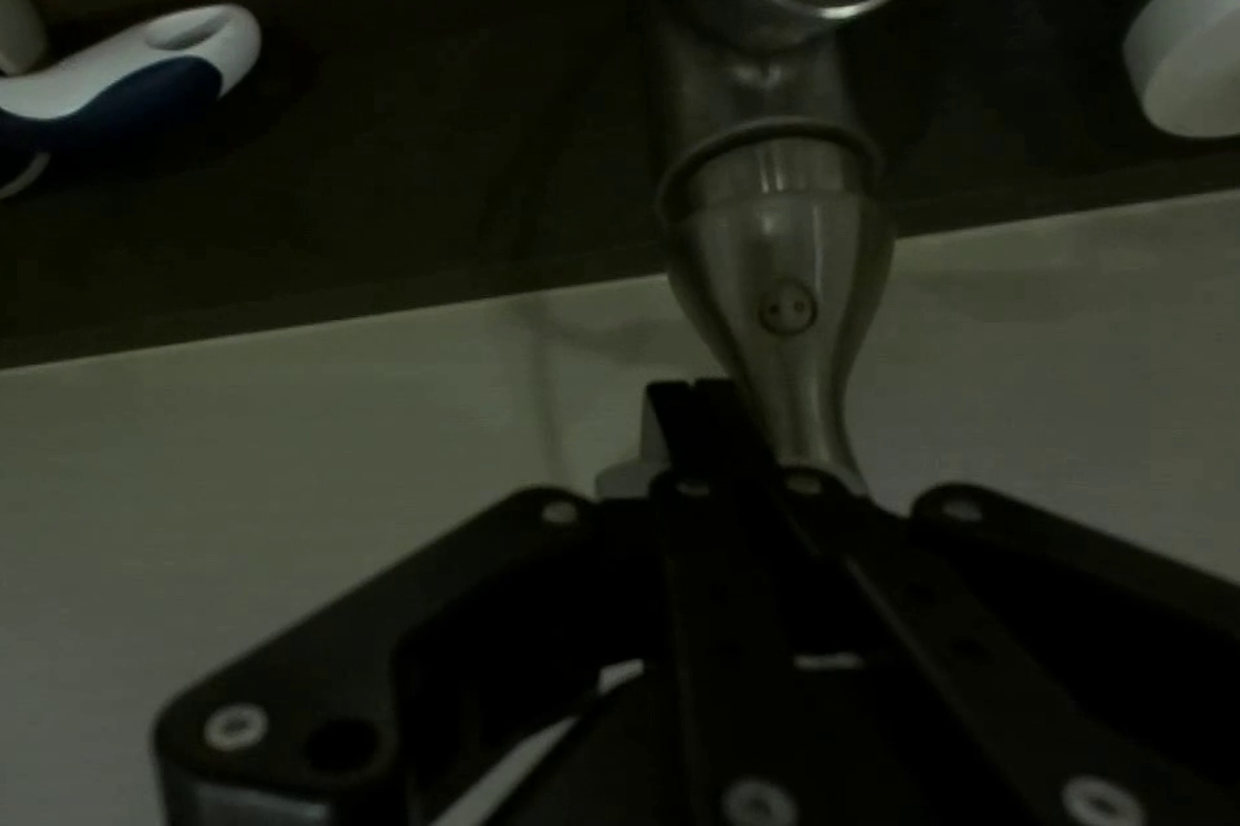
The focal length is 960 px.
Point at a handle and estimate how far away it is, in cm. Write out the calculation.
Position in the image: (162, 70)
Endpoints: (77, 53), (98, 145)
Span in pixels = √((98 − 77)² + (145 − 53)²) = 94 px
Physical span ≈ 2.9 cm
Distance = focal length × physical span / span in pixels = 960 × 2.9 / 94 = 29.6 cm
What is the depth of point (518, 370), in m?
0.327
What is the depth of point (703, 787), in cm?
7.1
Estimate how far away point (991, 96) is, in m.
0.309
